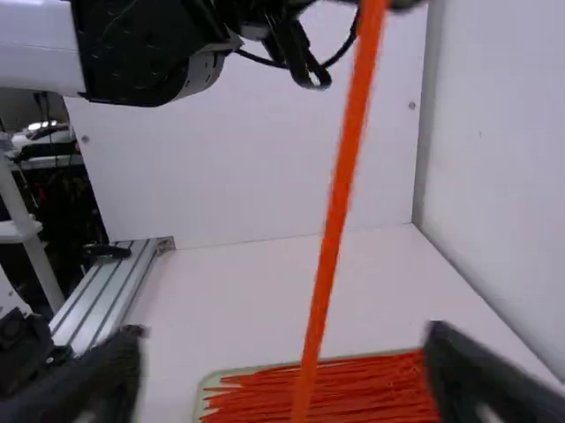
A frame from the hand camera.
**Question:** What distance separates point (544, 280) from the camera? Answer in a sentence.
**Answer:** The z-distance from the camera to point (544, 280) is 0.519 metres.

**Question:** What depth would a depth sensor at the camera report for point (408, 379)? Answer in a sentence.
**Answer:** In this image, the depth of point (408, 379) is roughly 0.478 metres.

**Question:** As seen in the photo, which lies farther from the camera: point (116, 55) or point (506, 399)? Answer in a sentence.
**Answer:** From the camera's viewpoint, the farther of point (116, 55) and point (506, 399) is point (116, 55).

